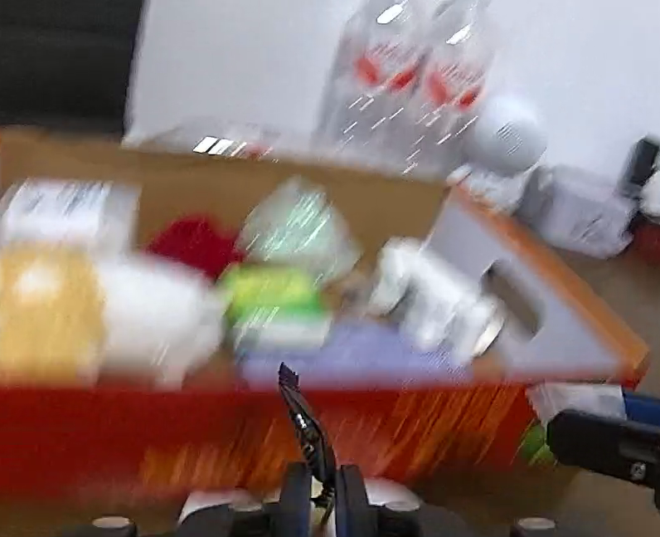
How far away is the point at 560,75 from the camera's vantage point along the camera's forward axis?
0.621m

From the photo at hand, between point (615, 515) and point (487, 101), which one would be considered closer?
point (615, 515)

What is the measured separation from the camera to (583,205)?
0.621 metres

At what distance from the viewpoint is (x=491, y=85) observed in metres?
0.611

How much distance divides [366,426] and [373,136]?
1.248 ft

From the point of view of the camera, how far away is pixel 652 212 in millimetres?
738

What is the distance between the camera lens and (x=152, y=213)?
0.391 m

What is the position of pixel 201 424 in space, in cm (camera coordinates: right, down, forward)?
(-4.4, 5.3, 20.4)

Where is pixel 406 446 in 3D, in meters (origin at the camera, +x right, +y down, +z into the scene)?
(0.032, 0.072, 0.246)

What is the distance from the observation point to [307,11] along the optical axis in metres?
0.530

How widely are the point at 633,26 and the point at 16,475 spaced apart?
709 mm

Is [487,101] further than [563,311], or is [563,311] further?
[487,101]

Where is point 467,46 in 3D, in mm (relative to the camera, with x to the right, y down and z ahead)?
(124, -205, 534)

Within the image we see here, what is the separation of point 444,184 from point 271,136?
0.457ft

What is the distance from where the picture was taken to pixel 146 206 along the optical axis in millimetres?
388

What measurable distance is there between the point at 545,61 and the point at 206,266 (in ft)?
1.476

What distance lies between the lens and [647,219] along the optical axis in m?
0.704

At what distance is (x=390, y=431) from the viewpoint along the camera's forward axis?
236 mm

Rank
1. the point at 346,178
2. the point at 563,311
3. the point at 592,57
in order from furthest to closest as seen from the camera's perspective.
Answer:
1. the point at 592,57
2. the point at 346,178
3. the point at 563,311

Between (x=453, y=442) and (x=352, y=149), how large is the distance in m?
0.367

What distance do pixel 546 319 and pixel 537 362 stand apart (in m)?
0.026

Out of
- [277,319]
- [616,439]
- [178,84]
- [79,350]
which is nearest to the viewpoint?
[616,439]

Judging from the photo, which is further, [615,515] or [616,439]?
[615,515]
